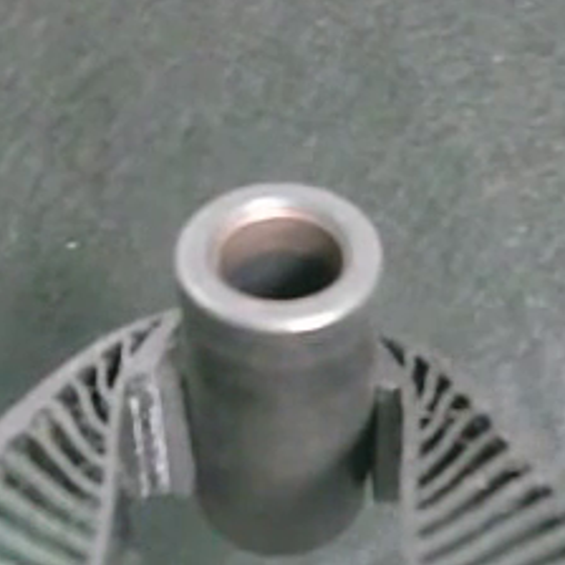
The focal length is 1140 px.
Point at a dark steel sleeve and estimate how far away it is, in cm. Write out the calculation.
Position in the image: (276, 261)
Opposite edges: (185, 369), (374, 369)
Span in pixels = 374 - 185 = 189 px
Actual span ~ 1.9 cm
Depth = focal length * actual span / span in pixels = 1140 * 1.9 / 189 = 11.5 cm
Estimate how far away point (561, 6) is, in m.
0.186
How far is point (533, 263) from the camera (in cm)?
17.4
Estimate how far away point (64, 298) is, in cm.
18.7
